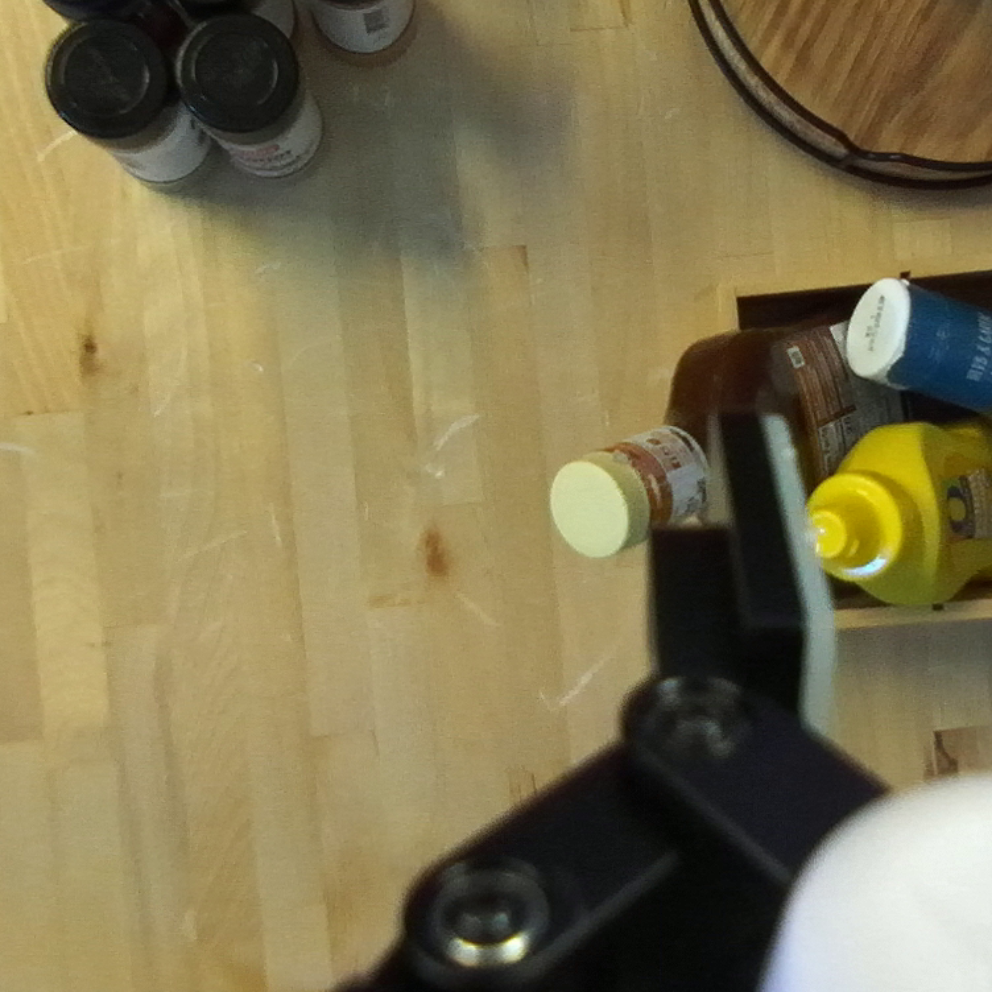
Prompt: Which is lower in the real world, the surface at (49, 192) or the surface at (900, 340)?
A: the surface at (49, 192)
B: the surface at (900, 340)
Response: A

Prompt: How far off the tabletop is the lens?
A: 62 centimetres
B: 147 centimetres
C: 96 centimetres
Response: A

